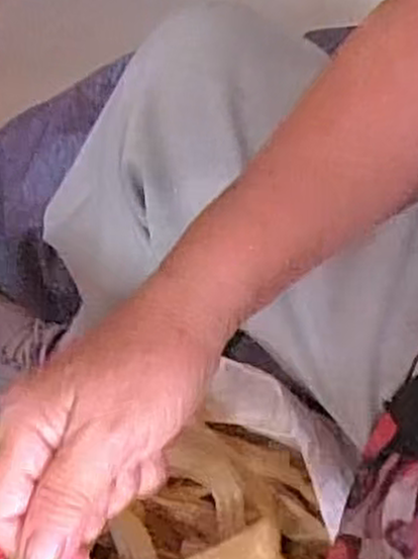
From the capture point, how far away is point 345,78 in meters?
0.34

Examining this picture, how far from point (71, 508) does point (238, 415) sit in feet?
0.95

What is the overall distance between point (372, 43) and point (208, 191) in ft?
0.54

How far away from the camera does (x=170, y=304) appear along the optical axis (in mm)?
300

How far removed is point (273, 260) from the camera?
31.9 cm

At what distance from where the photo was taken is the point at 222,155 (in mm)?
479

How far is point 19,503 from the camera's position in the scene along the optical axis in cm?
28.4

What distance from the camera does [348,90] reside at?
333 millimetres

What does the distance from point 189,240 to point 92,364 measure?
0.216 ft

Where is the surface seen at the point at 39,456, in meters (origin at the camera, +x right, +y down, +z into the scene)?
(-0.062, 0.064, 0.285)

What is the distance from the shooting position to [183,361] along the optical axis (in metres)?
0.29

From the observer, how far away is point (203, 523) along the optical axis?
0.57 m

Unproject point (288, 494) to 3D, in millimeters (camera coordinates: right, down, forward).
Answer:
(57, 156, 588)

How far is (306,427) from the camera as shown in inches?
19.89

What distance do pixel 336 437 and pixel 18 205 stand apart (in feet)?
1.31

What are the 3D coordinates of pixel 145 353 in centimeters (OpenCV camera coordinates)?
(-2.3, 2.7, 28.7)

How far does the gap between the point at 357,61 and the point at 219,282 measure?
0.11 m
